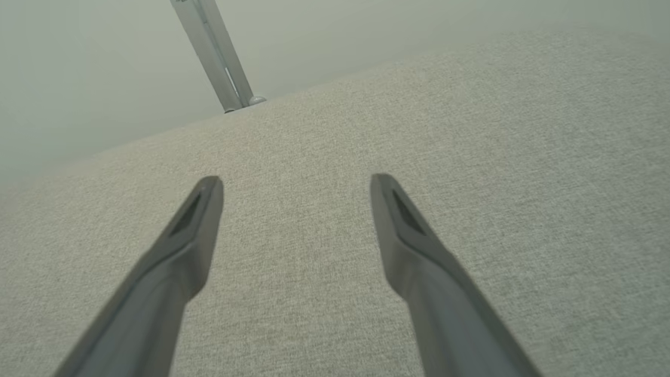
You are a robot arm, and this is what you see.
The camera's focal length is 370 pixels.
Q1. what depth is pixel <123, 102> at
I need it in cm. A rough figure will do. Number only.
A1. 68

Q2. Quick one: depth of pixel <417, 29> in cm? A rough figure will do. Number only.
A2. 68

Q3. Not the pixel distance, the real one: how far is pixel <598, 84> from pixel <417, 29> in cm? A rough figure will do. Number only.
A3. 42

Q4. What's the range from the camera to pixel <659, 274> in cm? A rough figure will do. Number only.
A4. 20

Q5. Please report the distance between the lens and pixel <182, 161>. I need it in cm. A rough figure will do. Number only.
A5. 37

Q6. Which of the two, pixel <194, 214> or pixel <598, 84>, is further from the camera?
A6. pixel <598, 84>

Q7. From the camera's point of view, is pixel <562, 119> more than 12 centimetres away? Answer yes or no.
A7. Yes

